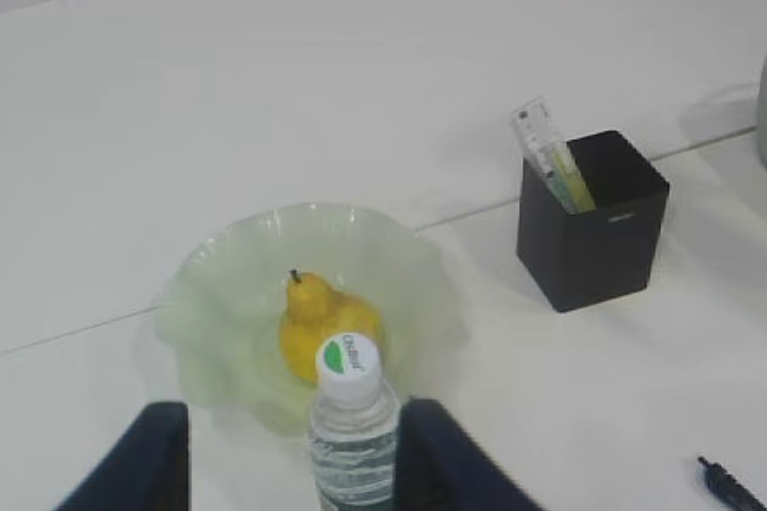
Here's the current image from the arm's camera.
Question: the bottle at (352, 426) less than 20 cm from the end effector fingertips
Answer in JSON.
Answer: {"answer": false}

